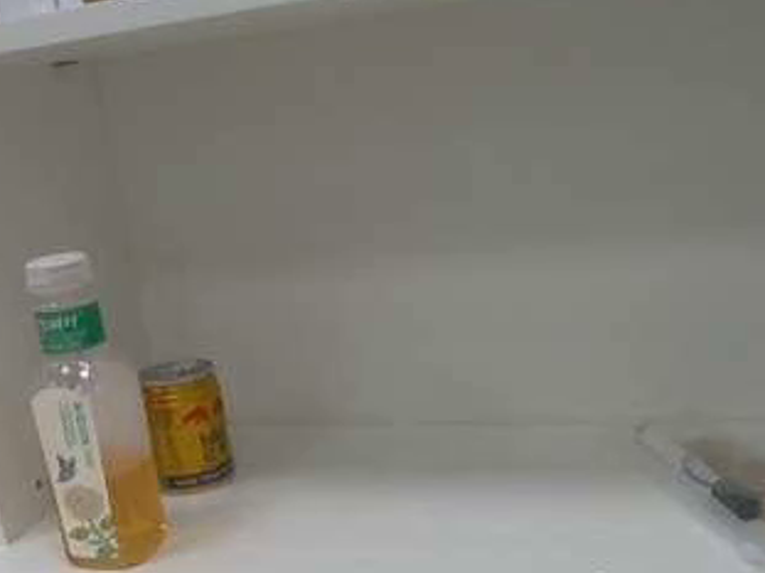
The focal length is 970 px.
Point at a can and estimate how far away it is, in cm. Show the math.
Position in the image: (185, 421)
Edges: (177, 363), (199, 486)
Size in pixels = √((199 − 177)² + (486 − 363)²) = 125 px
Real size ≈ 9.5 cm
Distance = focal length × real size ÷ size in pixels = 970 × 9.5 ÷ 125 = 73.7 cm
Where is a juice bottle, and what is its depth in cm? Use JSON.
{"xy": [89, 416], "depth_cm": 59.6}
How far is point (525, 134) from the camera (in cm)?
70.6
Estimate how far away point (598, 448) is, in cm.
70.8
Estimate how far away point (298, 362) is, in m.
0.83
